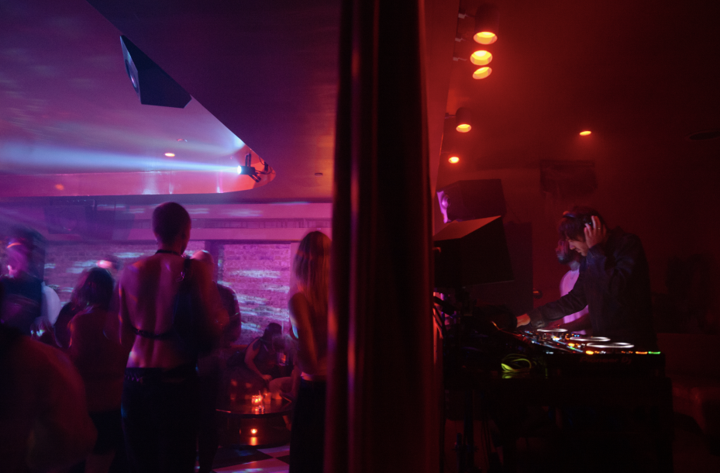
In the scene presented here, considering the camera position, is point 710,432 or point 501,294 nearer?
point 710,432

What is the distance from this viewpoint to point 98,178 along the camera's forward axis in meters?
6.58

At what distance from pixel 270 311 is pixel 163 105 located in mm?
5036

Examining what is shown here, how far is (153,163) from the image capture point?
5953 millimetres

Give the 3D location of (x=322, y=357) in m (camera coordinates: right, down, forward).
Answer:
(-0.15, 0.48, 1.60)

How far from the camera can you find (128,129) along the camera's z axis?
4520 mm

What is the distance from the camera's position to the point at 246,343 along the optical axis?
282 inches

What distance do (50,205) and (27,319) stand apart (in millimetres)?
5827

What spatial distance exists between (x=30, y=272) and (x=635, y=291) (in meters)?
3.91

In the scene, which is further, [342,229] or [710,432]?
[710,432]

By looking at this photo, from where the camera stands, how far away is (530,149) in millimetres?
4628

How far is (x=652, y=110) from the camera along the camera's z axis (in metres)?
3.57

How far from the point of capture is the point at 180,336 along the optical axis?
1.74 metres

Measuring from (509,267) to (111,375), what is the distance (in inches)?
82.4

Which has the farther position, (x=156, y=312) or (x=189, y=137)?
(x=189, y=137)

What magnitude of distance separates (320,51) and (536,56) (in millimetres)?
1603

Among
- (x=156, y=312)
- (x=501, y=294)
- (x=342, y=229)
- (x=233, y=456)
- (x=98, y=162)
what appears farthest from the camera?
(x=98, y=162)

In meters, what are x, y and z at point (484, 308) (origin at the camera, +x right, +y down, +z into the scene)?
(0.58, 0.33, 1.84)

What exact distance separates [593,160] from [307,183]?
3615 mm

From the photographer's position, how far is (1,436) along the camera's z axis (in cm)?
103

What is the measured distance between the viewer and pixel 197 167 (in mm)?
6085

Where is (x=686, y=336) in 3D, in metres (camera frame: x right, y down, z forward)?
(3.60, 1.10, 4.34)

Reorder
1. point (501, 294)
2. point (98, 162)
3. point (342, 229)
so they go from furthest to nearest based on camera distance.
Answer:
point (98, 162) → point (501, 294) → point (342, 229)
